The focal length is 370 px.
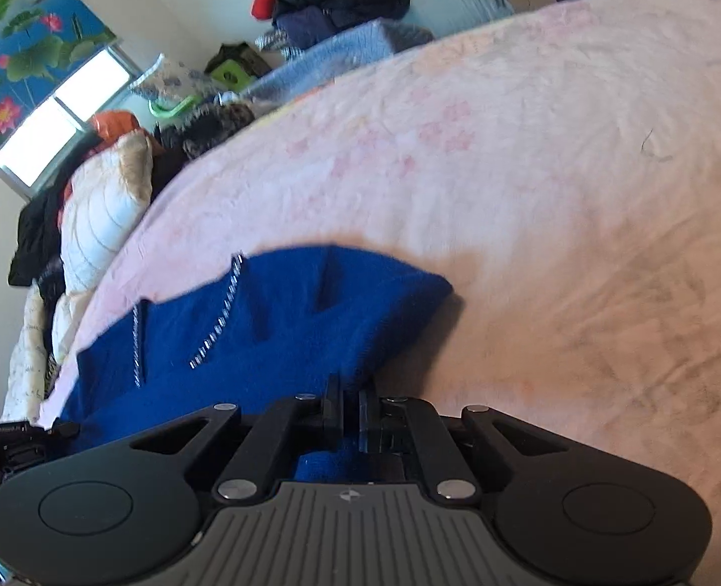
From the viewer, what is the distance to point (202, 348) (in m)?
0.256

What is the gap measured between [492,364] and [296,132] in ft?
1.167

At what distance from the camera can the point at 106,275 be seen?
22.29 inches

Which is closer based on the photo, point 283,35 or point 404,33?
point 404,33

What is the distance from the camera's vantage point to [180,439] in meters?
0.074

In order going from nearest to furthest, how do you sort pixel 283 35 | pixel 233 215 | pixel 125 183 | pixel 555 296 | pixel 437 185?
pixel 555 296
pixel 437 185
pixel 233 215
pixel 125 183
pixel 283 35

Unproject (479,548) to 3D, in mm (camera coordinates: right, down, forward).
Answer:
(17, 37, 43)

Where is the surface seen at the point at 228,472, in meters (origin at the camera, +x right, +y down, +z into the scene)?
(-0.024, 0.034, 0.060)

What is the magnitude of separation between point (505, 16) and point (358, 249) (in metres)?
1.511

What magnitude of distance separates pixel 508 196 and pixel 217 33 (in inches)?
110.09

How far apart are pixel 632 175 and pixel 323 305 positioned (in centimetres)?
18.4

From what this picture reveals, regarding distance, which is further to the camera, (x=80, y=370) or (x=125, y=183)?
(x=125, y=183)

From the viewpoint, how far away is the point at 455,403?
144 millimetres

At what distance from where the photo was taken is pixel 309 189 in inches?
11.93

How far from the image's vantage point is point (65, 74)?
138.3cm

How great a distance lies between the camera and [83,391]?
345mm

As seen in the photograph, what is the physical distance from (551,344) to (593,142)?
0.413 ft

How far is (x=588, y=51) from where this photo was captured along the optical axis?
0.693 feet

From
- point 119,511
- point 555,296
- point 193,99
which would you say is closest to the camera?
point 119,511

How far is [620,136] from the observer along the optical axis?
0.525 feet

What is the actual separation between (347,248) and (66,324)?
2.282ft

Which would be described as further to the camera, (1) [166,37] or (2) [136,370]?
(1) [166,37]

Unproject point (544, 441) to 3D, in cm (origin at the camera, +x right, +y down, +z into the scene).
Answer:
(4.1, 3.3, 7.1)
